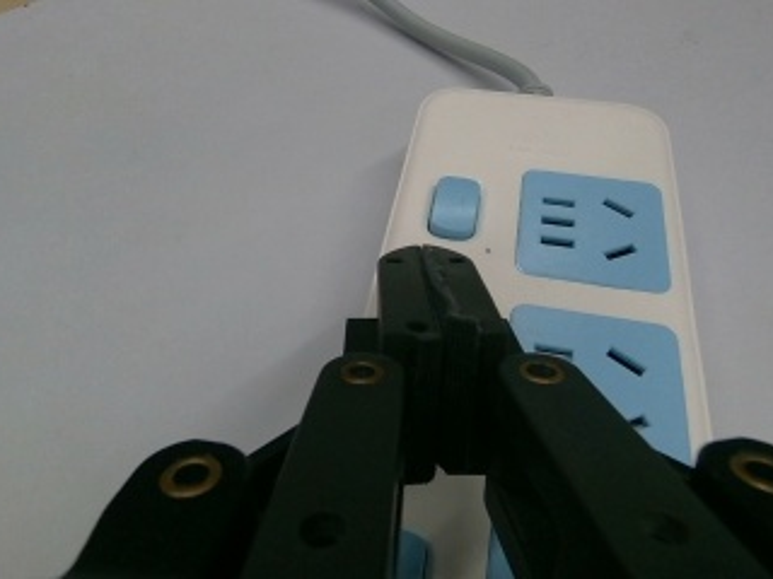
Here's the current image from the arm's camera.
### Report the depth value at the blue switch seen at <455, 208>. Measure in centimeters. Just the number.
13

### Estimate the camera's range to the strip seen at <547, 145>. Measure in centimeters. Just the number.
14

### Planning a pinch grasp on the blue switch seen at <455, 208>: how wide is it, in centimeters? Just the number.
1

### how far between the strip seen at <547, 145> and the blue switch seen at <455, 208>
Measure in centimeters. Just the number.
4

